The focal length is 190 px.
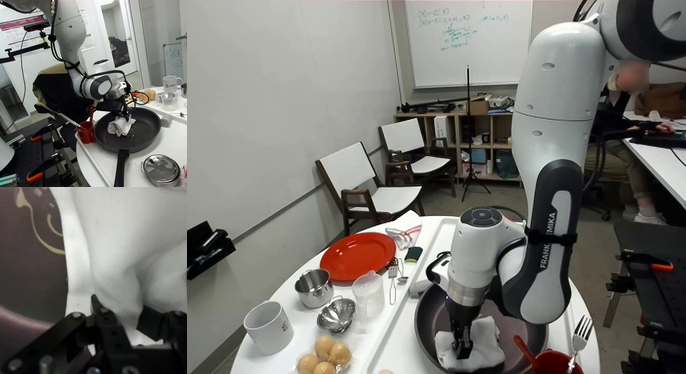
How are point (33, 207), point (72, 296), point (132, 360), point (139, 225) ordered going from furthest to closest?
point (72, 296)
point (33, 207)
point (139, 225)
point (132, 360)

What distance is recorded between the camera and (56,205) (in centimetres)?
14.4

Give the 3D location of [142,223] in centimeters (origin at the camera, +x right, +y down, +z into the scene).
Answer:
(3.0, -3.5, 12.0)

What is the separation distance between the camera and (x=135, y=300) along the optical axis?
0.14m

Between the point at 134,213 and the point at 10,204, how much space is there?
0.306 ft

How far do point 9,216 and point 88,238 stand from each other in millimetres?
67

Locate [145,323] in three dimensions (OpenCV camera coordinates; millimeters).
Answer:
(37, 31, 140)

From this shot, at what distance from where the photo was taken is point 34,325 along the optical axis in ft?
0.64

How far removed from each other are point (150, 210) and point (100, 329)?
0.08m

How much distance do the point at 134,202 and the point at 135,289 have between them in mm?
57

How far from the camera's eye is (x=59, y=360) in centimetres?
9.6

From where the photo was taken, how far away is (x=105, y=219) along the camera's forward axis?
0.412 ft

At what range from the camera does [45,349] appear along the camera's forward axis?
3.51 inches

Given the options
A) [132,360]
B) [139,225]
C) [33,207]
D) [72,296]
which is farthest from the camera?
[72,296]

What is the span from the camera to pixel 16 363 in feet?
0.26

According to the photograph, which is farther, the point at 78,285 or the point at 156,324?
the point at 78,285

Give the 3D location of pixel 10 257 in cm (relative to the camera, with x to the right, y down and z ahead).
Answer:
(-7.4, -2.0, 16.3)

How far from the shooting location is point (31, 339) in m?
0.19

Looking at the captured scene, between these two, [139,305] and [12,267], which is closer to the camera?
[139,305]

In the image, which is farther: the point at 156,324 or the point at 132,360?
the point at 156,324

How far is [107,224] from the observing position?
4.96 inches

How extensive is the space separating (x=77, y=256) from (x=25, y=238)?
0.05m
